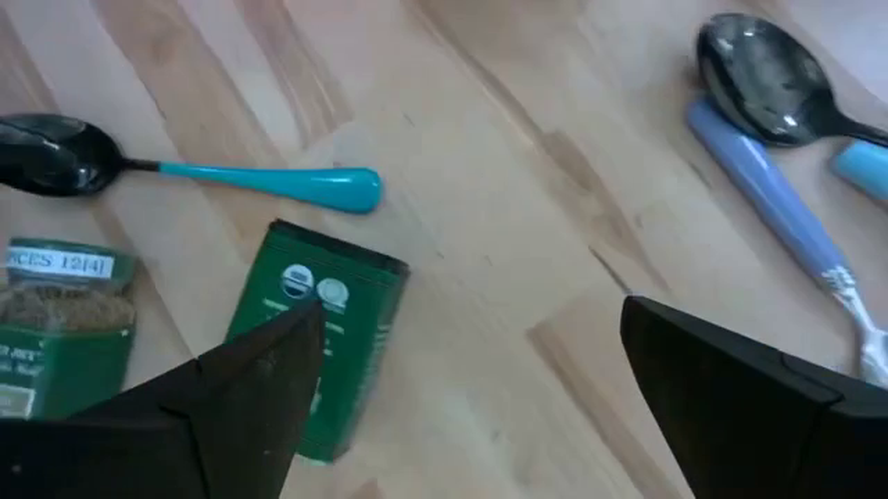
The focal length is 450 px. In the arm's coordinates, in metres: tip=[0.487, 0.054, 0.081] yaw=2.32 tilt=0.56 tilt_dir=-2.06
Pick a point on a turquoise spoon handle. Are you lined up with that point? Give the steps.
Turquoise spoon handle: at (343, 189)
Where the gripper would land: (508, 324)
Error right in the image ≈ -0.072 m
Error up in the image ≈ 0.060 m
Image right, in the arm's axes = (cos(yaw), sin(yaw)) = (cos(2.32), sin(2.32)) = (-0.681, 0.732)
Image up, in the arm's axes = (-sin(yaw), cos(yaw)) = (-0.732, -0.681)
Move = error right × image right + error up × image up = -0.072 × (-0.681, 0.732) + 0.060 × (-0.732, -0.681) = (0.005, -0.094) m
Goal = tip + move = (0.487, 0.054) + (0.005, -0.094) = (0.492, -0.040) m
Length of the move = √(0.005² + (-0.094)²) = 0.094 m
Lined up (within 0.02 m)? 0.094 ≥ 0.02, so no
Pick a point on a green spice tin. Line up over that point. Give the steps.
Green spice tin: at (310, 268)
Where the gripper would land: (508, 324)
Error right in the image ≈ -0.074 m
Error up in the image ≈ 0.021 m
Image right, in the arm's axes = (cos(yaw), sin(yaw)) = (cos(2.32), sin(2.32)) = (-0.681, 0.732)
Image up, in the arm's axes = (-sin(yaw), cos(yaw)) = (-0.732, -0.681)
Move = error right × image right + error up × image up = -0.074 × (-0.681, 0.732) + 0.021 × (-0.732, -0.681) = (0.035, -0.068) m
Goal = tip + move = (0.487, 0.054) + (0.035, -0.068) = (0.522, -0.014) m
Length of the move = √(0.035² + (-0.068)²) = 0.076 m
Already lined up (within 0.02 m)? 0.076 ≥ 0.02, so no
